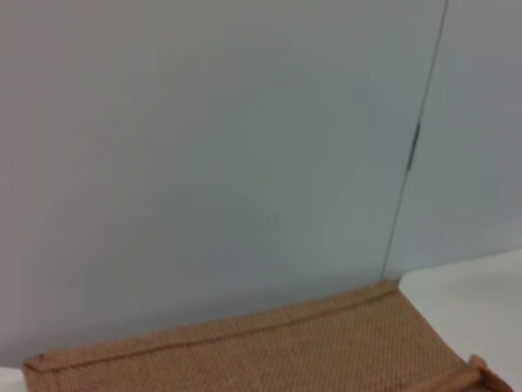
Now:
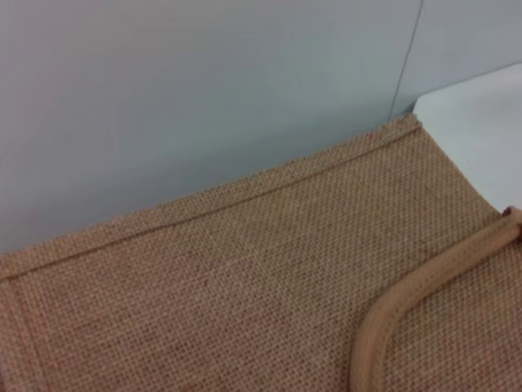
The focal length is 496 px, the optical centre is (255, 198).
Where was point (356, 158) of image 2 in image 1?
[343, 308]
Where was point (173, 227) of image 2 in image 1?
[188, 346]
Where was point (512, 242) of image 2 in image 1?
[476, 384]
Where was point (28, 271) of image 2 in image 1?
[69, 367]
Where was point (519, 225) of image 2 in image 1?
[479, 369]
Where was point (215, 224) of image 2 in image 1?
[223, 348]
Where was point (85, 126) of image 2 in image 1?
[126, 267]
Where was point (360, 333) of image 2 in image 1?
out of view
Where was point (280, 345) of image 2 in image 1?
out of view
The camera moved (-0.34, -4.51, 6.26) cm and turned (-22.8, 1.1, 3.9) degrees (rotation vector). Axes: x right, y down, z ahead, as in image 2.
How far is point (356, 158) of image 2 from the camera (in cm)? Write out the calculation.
Match in image 1: (343, 308)
Lens distortion: small
Without the rotation = (343, 308) rotated by (22.8, -1.1, -3.9) degrees = (333, 102)
Disparity in y = 102 - 158 = -56 px
Pixels from centre = 102 - 198 = -96 px
Depth = (focal length × move down - pixels from centre × move ahead) / disparity = (496 × (-4.51) - (-96) × 6.26) / (-56) = (-2236.96 - (-600.96)) / (-56) = -1636 / (-56) = 29.2 cm
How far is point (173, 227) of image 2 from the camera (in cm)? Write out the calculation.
Match in image 1: (188, 346)
Lens distortion: small
Without the rotation = (188, 346) rotated by (22.8, -1.1, -3.9) degrees = (184, 149)
Disparity in y = 149 - 227 = -78 px
Pixels from centre = 149 - 198 = -49 px
Depth = (focal length × move down - pixels from centre × move ahead) / disparity = (496 × (-4.51) - (-49) × 6.26) / (-78) = (-2236.96 - (-306.74)) / (-78) = -1930.22 / (-78) = 24.7 cm
